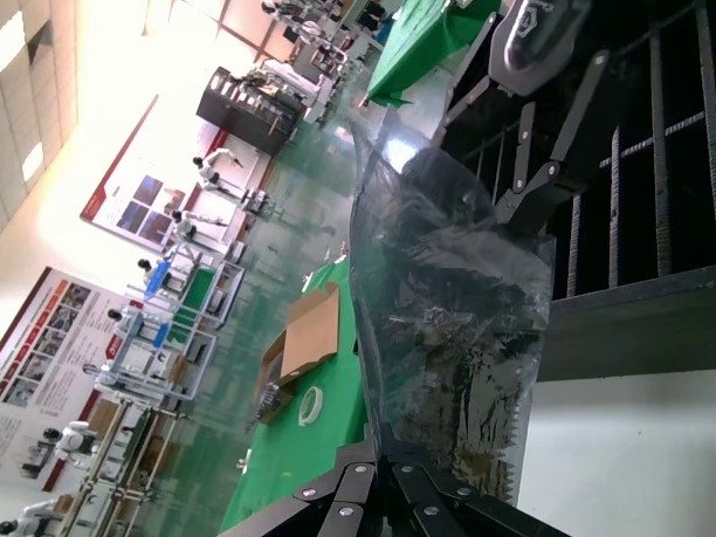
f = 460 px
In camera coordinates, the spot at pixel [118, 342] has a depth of 7.02 m.
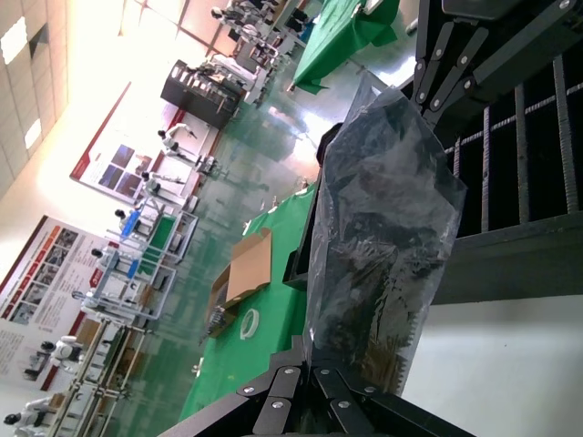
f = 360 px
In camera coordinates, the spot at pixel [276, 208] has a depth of 1.34 m.
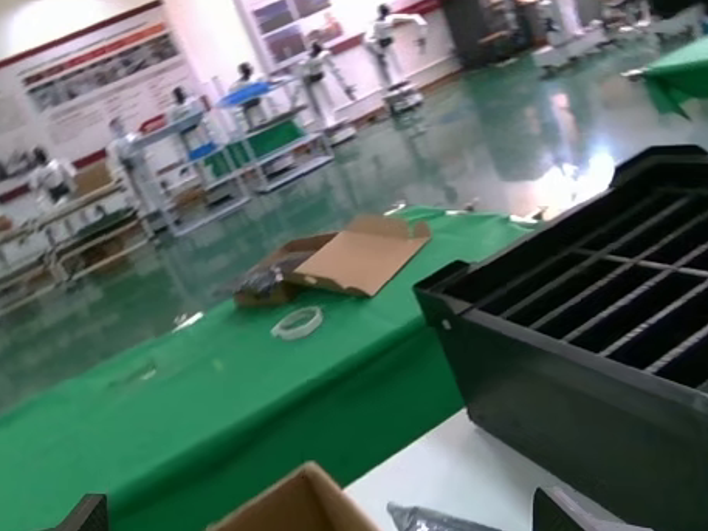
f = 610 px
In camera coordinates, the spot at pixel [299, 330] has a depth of 1.06 m.
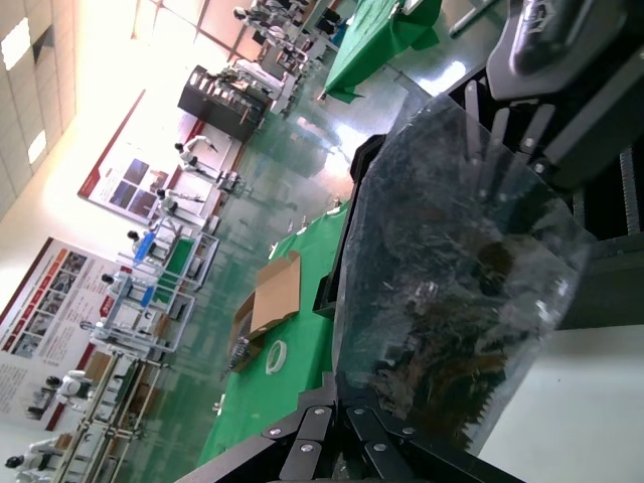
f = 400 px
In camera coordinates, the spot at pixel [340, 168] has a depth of 3.51 m.
